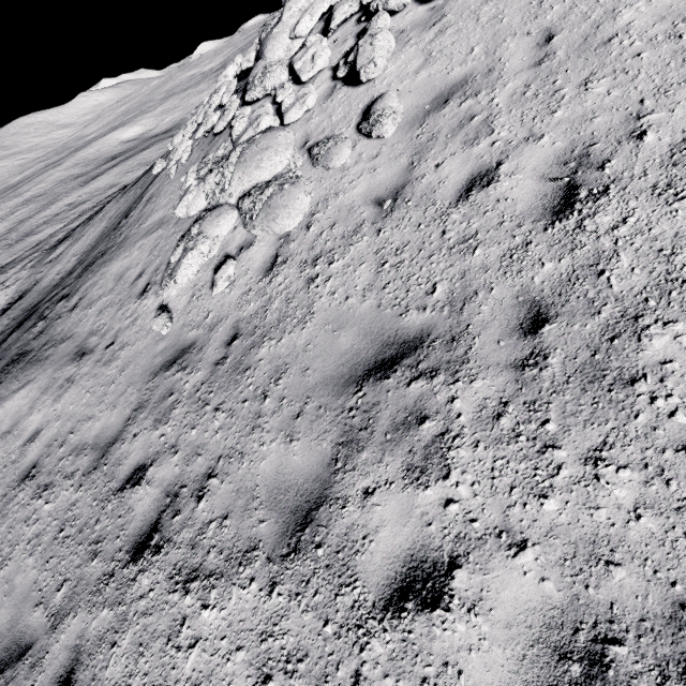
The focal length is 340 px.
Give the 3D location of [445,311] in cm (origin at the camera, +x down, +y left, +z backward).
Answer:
(-33, -108, -361)

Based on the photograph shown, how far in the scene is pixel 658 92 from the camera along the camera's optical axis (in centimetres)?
343

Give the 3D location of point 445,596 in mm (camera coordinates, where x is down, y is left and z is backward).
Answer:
(1774, -716, -2400)

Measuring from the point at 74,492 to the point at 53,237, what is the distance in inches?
1607

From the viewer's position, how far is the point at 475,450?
2766mm

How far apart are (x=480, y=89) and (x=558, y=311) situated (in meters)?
3.76

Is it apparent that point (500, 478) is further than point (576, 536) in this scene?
Yes

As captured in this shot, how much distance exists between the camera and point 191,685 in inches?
115

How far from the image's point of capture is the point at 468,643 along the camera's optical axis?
2.22m

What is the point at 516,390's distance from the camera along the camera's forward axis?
2842 mm

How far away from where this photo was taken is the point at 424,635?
2350mm

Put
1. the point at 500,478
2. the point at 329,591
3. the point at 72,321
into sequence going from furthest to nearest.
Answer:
the point at 72,321 → the point at 329,591 → the point at 500,478

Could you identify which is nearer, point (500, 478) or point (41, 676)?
point (500, 478)

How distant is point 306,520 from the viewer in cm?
317

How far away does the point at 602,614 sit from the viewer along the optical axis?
6.59 feet

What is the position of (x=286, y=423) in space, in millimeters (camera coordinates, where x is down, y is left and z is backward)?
(919, 639, -3896)

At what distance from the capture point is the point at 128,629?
138 inches

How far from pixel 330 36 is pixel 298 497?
10.2 metres

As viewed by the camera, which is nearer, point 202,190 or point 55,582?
point 55,582

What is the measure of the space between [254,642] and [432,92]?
7199mm

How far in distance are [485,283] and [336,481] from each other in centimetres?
247

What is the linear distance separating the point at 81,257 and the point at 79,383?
1145 cm

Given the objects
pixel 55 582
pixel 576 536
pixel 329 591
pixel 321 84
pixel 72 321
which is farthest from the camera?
pixel 72 321
